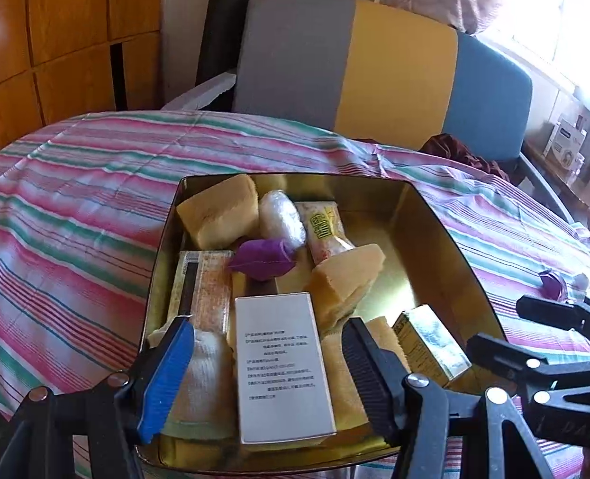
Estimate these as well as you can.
Give me the depth of the spot at (x=142, y=161). Tell me briefly.
Depth: 403 mm.
How much distance lies between the spot at (x=190, y=209) and the spot at (x=19, y=259), point to point? Tell me briefly.
That's roughly 236 mm.
Could you estimate how far the spot at (x=150, y=252) is from the camera? Tell me briefly.
279 mm, roughly.
Say which is more distant from the camera: the spot at (x=240, y=397) or the spot at (x=19, y=259). Tell me briefly.
I think the spot at (x=19, y=259).
Could you estimate how far the spot at (x=143, y=70) is from the camera? Tell me briefly.
1011 mm.
